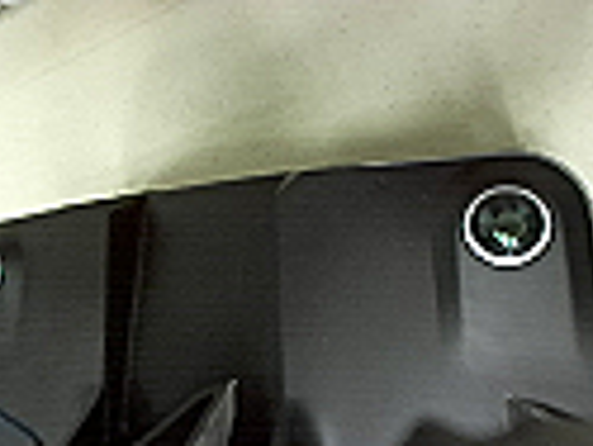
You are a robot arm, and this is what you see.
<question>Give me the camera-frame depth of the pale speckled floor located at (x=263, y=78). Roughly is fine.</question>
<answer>27 inches</answer>
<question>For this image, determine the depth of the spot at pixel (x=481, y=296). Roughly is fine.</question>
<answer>11 inches</answer>
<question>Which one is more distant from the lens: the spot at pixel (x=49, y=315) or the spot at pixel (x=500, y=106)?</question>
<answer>the spot at pixel (x=500, y=106)</answer>
